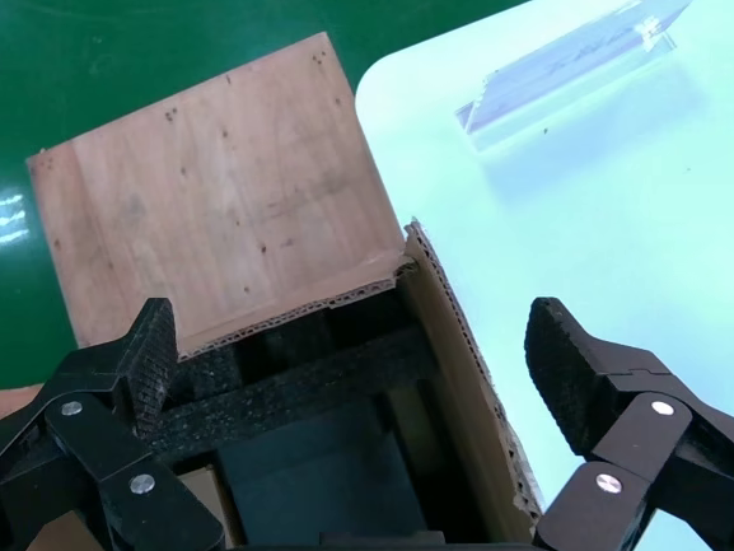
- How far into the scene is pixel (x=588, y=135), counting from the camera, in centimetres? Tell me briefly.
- 50.2 cm, roughly.
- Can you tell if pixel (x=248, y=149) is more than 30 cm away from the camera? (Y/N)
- Y
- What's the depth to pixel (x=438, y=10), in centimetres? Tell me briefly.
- 52.0 cm.
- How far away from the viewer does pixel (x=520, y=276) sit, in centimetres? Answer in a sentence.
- The camera is 49.2 cm from pixel (x=520, y=276).
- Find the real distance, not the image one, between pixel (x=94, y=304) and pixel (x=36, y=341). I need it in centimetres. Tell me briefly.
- Roughly 7.5 cm.
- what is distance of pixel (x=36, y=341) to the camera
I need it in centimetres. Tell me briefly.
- 50.8 cm from the camera.
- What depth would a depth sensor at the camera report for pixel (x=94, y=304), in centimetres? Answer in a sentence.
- It's roughly 50.1 cm from the lens.
